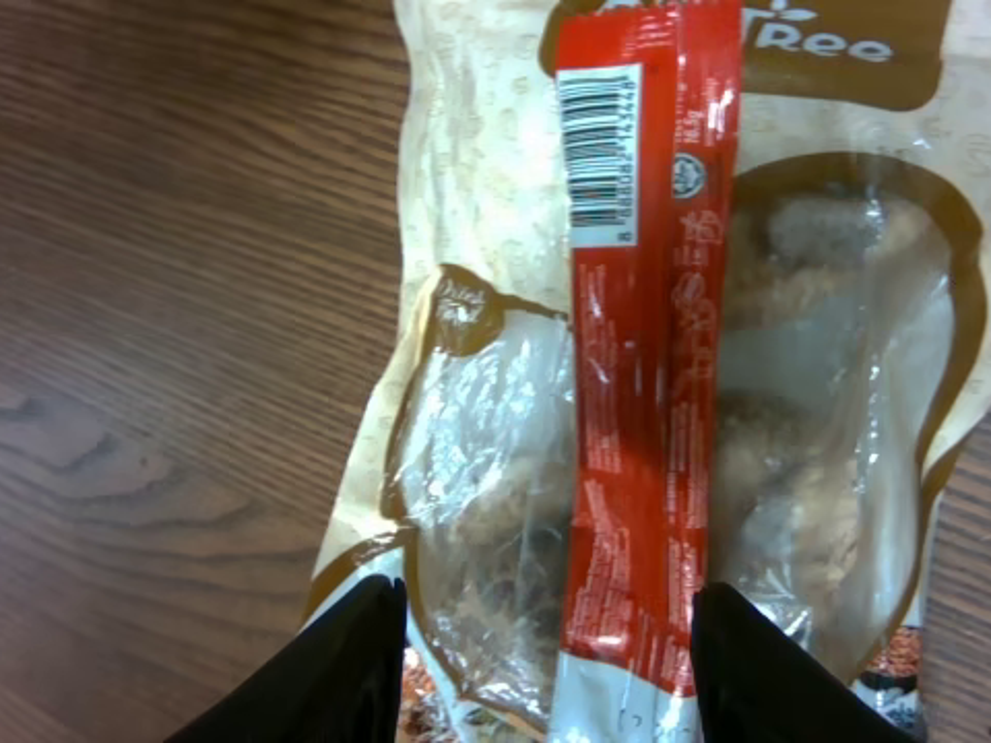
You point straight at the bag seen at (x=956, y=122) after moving 6.7 centimeters right and 6.2 centimeters up.
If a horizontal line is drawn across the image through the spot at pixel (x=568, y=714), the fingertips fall above it.
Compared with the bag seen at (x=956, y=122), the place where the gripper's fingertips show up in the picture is lower.
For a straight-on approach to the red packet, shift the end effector 1.6 centimeters right and 7.2 centimeters up.
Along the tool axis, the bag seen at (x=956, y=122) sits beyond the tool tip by 4.7 centimeters.
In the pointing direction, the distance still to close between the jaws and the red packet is 5.5 centimeters.
